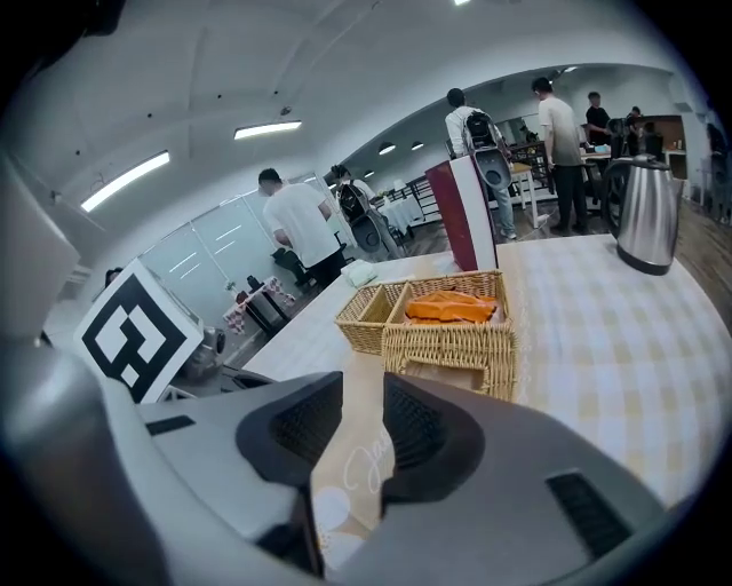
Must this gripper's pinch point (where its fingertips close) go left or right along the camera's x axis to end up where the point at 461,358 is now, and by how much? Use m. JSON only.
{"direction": "right", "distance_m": 0.121}

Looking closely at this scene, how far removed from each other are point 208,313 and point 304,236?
2416 millimetres

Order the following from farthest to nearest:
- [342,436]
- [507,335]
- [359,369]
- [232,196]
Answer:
[232,196]
[359,369]
[342,436]
[507,335]

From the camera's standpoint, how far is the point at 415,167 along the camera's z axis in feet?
11.153

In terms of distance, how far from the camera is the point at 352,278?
2.073 ft

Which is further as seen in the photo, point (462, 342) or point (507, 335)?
point (462, 342)

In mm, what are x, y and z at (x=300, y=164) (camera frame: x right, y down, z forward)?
(-1552, -3027, 3468)

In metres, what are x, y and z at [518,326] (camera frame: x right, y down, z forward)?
(0.258, 0.061, 0.231)

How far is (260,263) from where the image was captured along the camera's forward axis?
9.509 feet

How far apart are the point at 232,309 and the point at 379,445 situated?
8.675ft

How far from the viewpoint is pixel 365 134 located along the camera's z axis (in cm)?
280.6

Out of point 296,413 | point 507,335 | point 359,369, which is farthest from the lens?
point 359,369

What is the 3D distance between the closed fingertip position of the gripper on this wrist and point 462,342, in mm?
145

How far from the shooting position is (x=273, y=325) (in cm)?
267.0

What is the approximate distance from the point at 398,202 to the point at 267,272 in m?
2.711

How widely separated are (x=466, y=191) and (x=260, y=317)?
8.991 feet

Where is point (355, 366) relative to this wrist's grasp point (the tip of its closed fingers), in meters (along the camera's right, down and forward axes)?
(-0.013, 0.104, 0.230)

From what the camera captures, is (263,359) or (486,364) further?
(263,359)

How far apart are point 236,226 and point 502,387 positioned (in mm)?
3744

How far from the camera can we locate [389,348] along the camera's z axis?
9.57 inches

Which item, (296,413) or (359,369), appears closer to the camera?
(296,413)

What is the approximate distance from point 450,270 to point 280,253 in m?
3.272

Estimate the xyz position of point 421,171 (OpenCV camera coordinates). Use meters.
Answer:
(1.286, -2.714, 3.377)

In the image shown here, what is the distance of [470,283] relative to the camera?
0.277m

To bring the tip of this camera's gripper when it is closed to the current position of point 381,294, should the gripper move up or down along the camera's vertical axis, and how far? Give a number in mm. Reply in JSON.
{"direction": "up", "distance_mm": 43}

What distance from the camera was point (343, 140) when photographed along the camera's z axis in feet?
10.061

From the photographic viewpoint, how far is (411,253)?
264.0 centimetres
